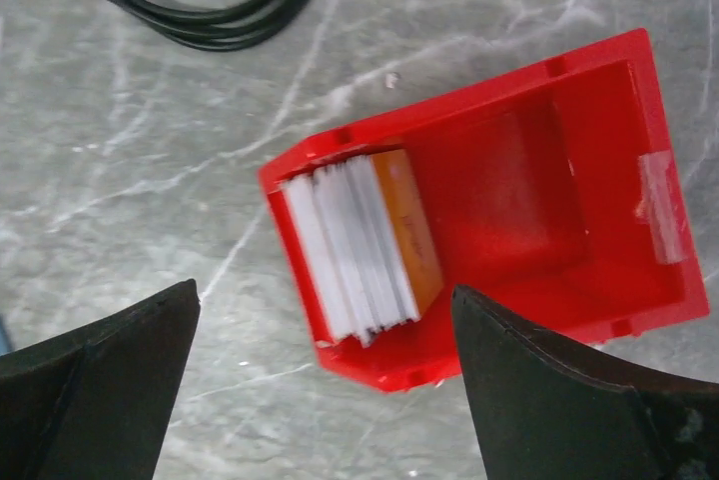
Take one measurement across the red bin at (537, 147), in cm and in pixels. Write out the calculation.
Real span ≈ 17.6 cm
Edges: (294, 280), (676, 171)
Span in the image = √((676 - 294)² + (280 - 171)²) = 397 px
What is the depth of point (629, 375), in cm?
7.1
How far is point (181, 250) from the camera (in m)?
0.286
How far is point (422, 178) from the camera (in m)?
0.256
